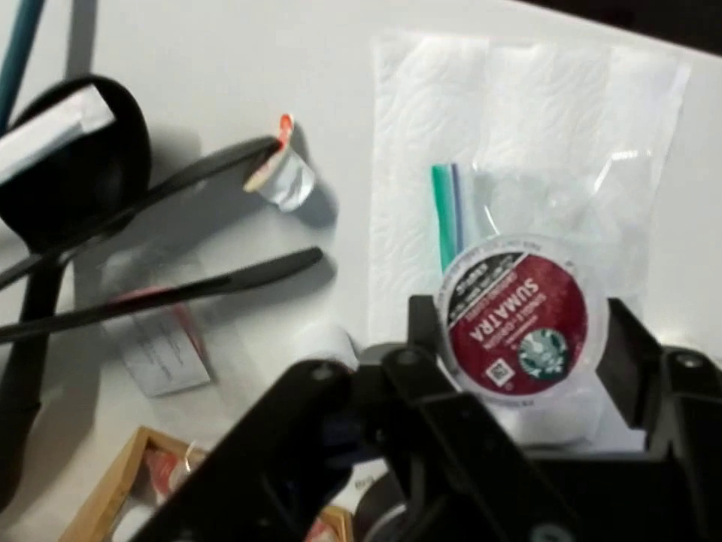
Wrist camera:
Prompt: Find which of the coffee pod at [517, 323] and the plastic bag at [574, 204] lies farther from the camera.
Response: plastic bag

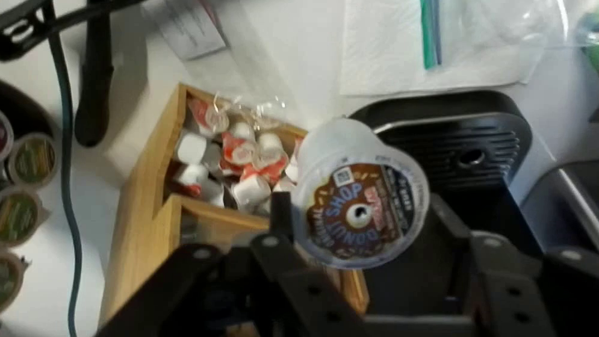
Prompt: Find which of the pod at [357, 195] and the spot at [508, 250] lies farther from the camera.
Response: pod at [357, 195]

